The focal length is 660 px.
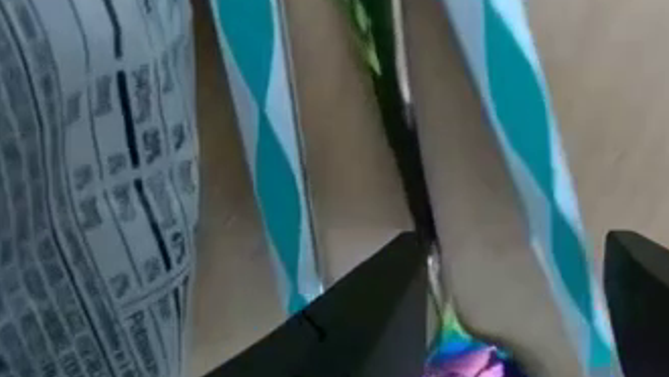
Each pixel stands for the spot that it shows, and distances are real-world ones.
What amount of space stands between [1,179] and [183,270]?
0.034 metres

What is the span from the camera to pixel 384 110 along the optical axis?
0.111m

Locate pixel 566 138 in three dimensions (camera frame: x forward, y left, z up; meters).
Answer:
(0.112, -0.041, 0.009)

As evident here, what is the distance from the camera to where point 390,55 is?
10.8cm

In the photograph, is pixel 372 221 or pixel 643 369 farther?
pixel 372 221

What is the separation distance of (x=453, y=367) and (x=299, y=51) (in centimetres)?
6.2

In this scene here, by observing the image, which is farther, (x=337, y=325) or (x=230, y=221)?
(x=230, y=221)

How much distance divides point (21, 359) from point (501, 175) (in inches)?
2.97

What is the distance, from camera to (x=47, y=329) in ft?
0.280

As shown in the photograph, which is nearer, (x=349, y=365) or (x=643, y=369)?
(x=349, y=365)

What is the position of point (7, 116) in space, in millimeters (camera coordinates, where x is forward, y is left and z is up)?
(72, 32, 7)

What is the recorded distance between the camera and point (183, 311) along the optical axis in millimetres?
105

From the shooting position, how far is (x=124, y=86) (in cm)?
8.4

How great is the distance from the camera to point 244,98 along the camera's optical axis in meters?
0.105

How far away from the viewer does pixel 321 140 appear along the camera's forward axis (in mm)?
114

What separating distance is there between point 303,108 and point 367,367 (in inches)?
2.24

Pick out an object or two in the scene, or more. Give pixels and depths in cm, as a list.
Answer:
- shiny spoon (390, 80): 10.9 cm

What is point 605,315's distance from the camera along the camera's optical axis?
112 millimetres
